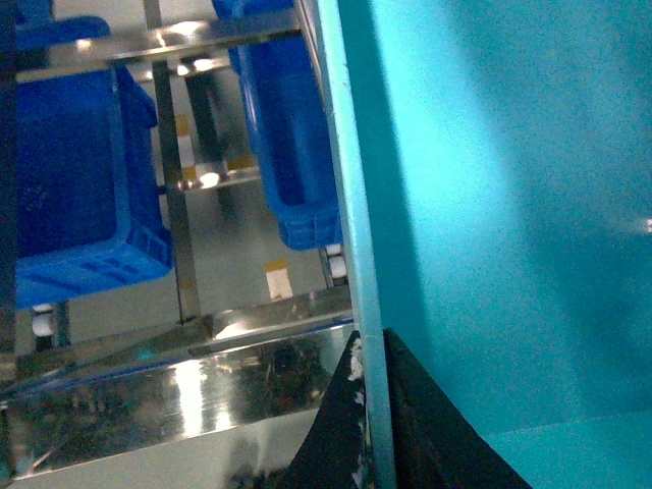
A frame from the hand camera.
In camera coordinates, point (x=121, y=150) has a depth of 52 cm.
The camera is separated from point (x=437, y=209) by 17 cm.
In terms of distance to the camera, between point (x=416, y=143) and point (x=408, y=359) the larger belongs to point (x=416, y=143).
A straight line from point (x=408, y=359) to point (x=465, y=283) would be 9 cm long.
